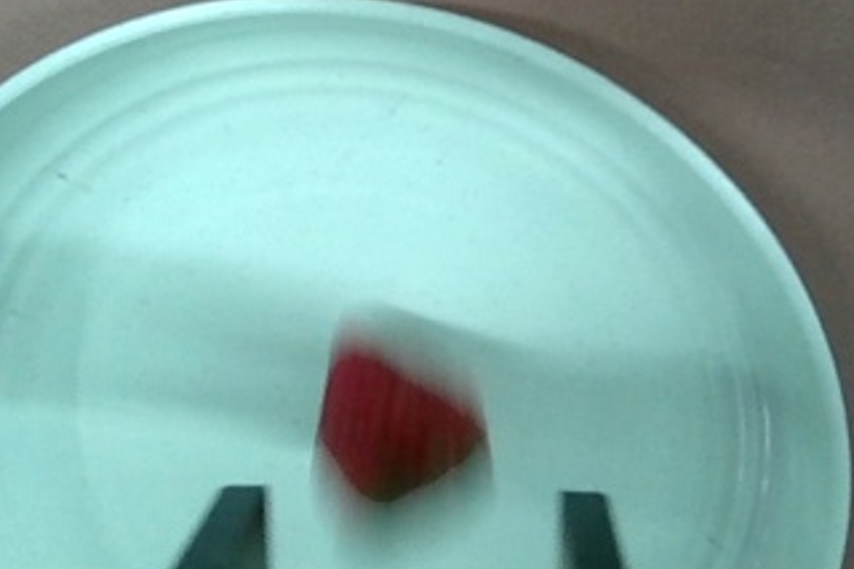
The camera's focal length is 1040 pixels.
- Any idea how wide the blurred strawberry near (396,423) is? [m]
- 0.033 m
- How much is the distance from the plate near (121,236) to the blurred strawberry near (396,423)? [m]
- 0.067 m
